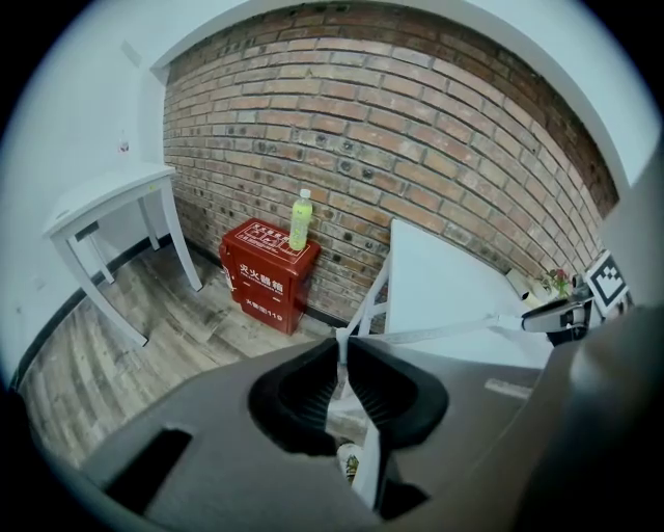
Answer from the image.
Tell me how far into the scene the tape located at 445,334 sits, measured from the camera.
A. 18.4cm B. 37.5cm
A.
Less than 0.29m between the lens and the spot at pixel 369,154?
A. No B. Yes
A.
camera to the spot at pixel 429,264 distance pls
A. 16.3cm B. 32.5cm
B.
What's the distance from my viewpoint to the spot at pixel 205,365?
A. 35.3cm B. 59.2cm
B.
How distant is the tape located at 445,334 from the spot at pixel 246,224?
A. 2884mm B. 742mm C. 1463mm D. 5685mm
B.
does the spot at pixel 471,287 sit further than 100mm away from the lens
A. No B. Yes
B.
